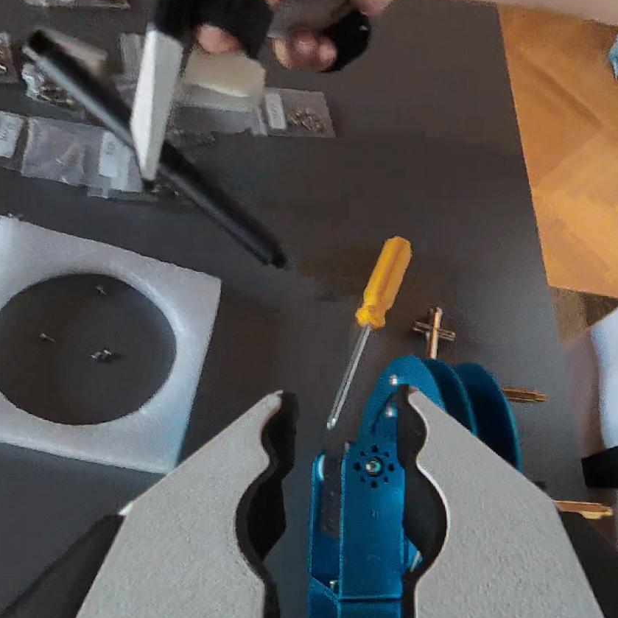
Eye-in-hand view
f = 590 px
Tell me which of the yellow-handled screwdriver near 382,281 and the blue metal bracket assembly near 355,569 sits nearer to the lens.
blue metal bracket assembly
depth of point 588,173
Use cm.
249.4
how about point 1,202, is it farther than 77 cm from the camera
no
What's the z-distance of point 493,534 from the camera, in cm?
8.2
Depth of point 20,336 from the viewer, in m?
0.317
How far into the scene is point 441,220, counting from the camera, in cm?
43.7
